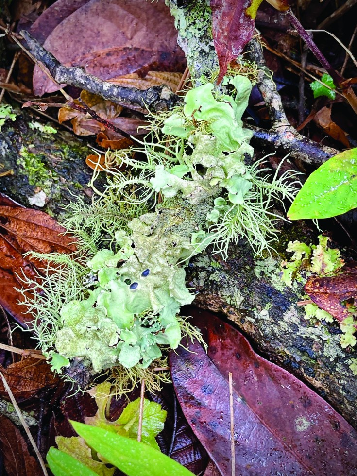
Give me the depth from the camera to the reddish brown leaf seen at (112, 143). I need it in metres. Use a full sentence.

The camera sees the reddish brown leaf seen at (112, 143) at a depth of 0.290 m.

